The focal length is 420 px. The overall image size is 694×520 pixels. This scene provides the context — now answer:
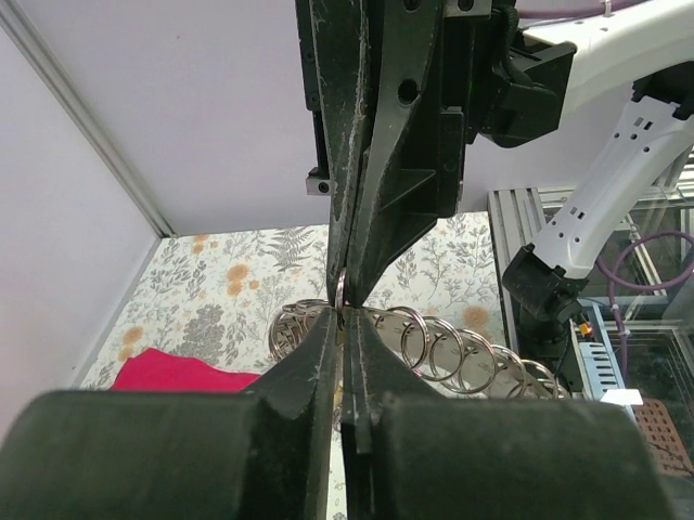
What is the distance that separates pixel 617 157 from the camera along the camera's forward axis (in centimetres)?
42.3

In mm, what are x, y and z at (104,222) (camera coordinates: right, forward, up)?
(-490, 836, 86)

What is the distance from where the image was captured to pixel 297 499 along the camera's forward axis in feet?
0.19

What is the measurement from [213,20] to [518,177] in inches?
23.09

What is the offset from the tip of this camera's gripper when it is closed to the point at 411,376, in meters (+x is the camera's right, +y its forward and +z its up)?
(0.016, -0.063, -0.004)

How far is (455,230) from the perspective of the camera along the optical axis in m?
0.78

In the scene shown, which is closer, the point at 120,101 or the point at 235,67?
the point at 235,67

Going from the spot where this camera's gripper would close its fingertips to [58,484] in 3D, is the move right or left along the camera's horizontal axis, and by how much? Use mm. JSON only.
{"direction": "left", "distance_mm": 17}

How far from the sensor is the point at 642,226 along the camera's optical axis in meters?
0.70

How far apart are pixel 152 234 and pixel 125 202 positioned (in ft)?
0.33

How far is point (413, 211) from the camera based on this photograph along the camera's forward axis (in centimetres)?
19.6

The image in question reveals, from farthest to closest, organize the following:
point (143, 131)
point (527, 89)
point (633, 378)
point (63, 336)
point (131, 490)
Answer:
point (143, 131) → point (63, 336) → point (633, 378) → point (527, 89) → point (131, 490)

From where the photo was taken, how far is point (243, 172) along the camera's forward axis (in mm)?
852

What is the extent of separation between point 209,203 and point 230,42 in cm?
35.9

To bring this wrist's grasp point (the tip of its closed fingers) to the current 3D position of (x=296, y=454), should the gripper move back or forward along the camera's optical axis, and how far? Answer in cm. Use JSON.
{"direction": "back", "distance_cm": 10.0}

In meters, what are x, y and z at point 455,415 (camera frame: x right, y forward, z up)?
(0.008, 0.033, -0.012)

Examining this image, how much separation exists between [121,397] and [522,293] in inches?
21.00

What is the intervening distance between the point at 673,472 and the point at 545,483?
0.59 meters

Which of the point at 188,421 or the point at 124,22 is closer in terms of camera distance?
the point at 188,421

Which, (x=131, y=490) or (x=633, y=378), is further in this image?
(x=633, y=378)

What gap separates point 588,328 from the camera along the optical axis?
591 millimetres

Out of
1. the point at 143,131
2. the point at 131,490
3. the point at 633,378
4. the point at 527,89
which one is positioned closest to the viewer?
the point at 131,490

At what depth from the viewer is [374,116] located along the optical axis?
157 millimetres

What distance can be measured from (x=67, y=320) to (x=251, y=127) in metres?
0.48

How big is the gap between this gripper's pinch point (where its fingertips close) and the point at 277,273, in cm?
66.2

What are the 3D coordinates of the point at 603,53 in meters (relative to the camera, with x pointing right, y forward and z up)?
(0.176, 0.289, 0.147)

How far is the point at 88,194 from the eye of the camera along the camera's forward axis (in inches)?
31.53
